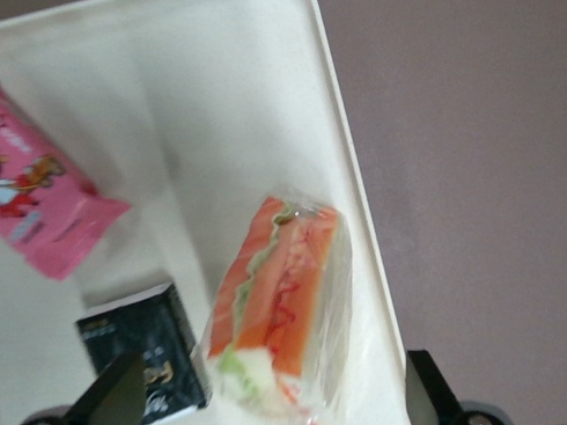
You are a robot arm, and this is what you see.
Of the sandwich at [278, 312] and the tray at [325, 74], the one farther from the camera is the tray.
From the sandwich at [278, 312] to the surface at [64, 122] it is 17.4 centimetres.
From the viewpoint of this photo, the surface at [79, 405] is 11.2 centimetres away.
Along the camera's viewing axis, the surface at [64, 122] is 26.0 centimetres out.
Looking at the surface at [76, 231] and the surface at [322, 390], the one further back is the surface at [76, 231].
The depth of the surface at [96, 283] is 27.2 centimetres.
The surface at [372, 82] appears at a camera distance of 25.9 centimetres.
